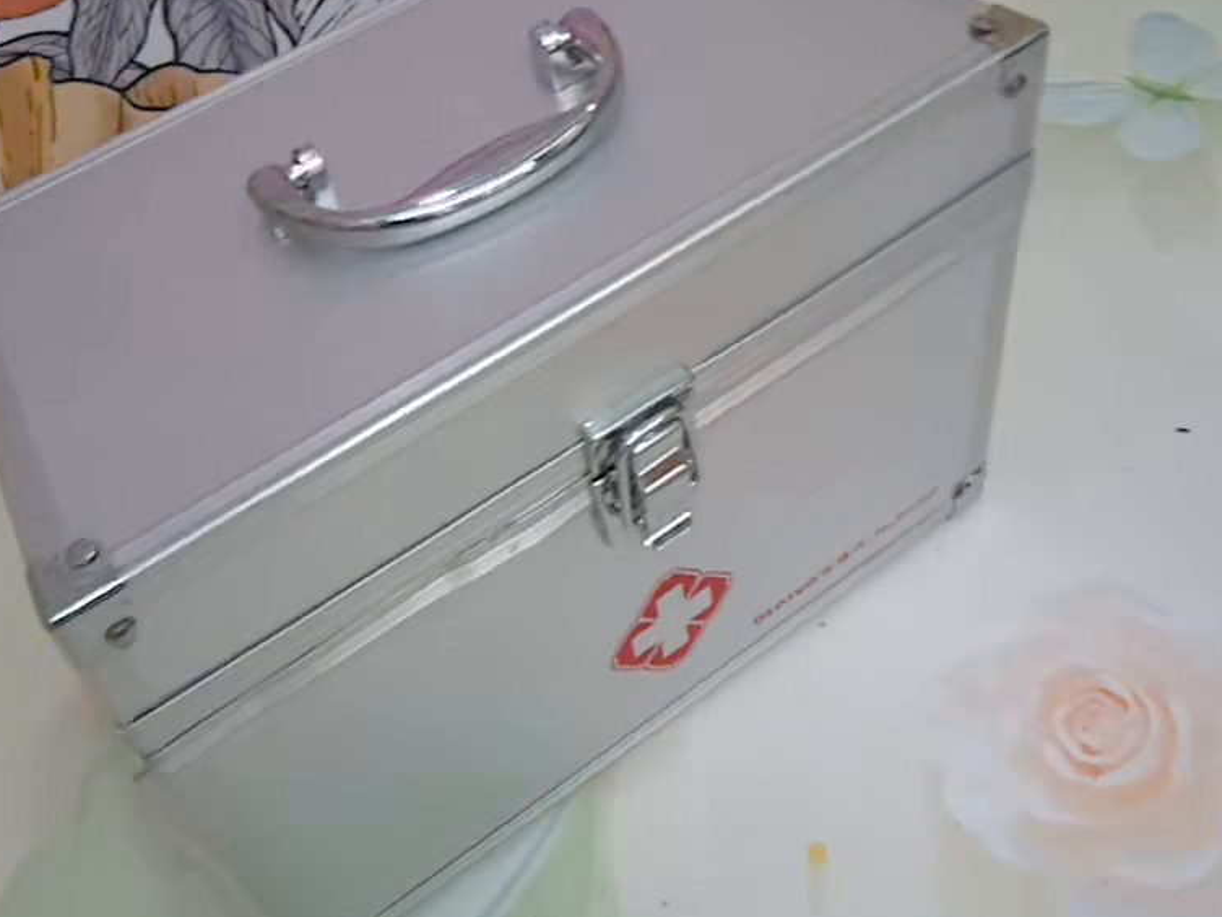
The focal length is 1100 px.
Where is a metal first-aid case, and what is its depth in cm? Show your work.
Pixel: (478, 361)
Opposite edges: (63, 641), (1011, 15)
Size in pixels = sqrt((1011 - 63)^2 + (641 - 15)^2) = 1136 px
Real size: about 24.2 cm
Depth = focal length * real size / size in pixels = 1100 * 24.2 / 1136 = 23.4 cm
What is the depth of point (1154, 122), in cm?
48.0
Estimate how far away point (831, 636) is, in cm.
34.3
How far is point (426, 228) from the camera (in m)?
0.242
